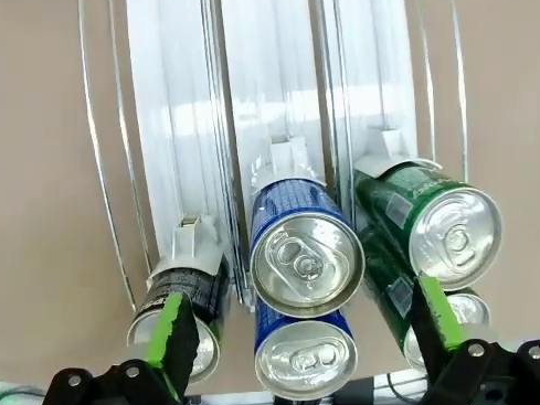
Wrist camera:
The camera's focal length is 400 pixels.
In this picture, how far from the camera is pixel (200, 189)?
about 303 millimetres
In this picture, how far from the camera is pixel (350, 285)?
about 177 millimetres
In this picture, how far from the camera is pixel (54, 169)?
about 302 millimetres
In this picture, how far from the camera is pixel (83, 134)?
about 295 millimetres
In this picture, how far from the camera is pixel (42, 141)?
about 296 millimetres
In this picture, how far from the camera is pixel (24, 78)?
about 281 millimetres
